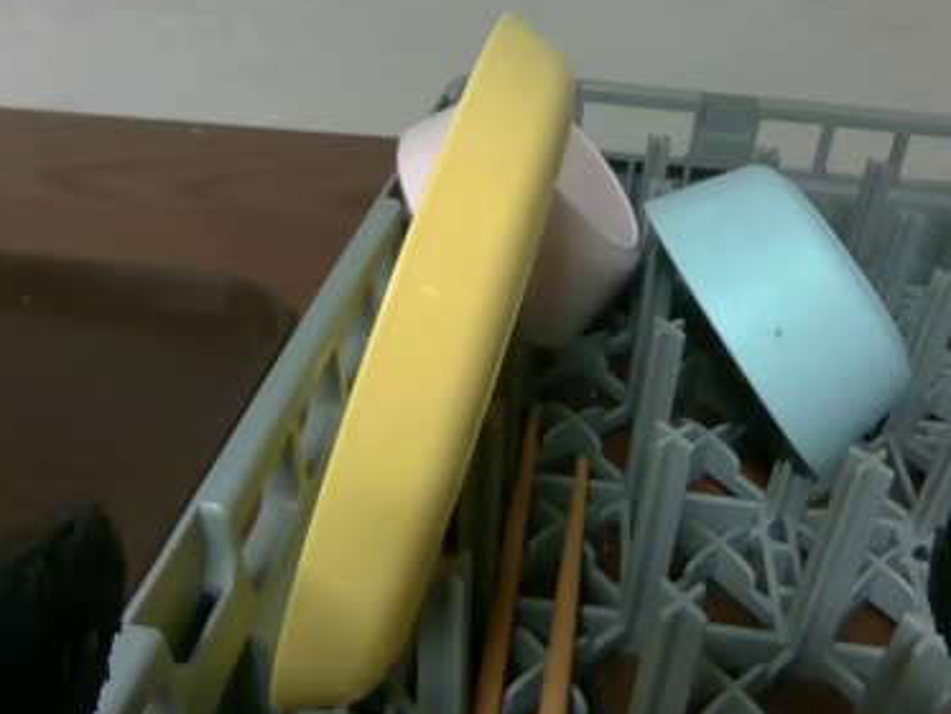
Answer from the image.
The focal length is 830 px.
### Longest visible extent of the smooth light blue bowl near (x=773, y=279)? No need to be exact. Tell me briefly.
Roughly 100 mm at its longest.

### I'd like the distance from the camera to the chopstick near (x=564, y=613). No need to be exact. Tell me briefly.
It's about 249 mm away.

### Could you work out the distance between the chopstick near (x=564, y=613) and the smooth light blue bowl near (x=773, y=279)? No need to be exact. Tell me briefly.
Best guess: 122 mm.

